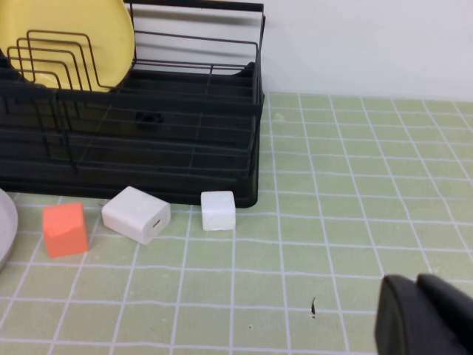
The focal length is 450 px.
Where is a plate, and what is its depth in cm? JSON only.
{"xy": [104, 20], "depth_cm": 58.8}
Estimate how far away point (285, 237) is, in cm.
49.1
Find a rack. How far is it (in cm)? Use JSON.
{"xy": [173, 133], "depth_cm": 60.4}
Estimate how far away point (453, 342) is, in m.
0.085
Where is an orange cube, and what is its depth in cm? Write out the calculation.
Location: (64, 228)
Endpoints: (61, 204), (68, 254)
Apparent size = sqrt((68 - 61)^2 + (254 - 204)^2) = 50 px
Actual size: about 5.0 cm
Distance = focal length * actual size / apparent size = 450 * 5.0 / 50 = 45.0 cm
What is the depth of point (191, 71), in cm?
72.8
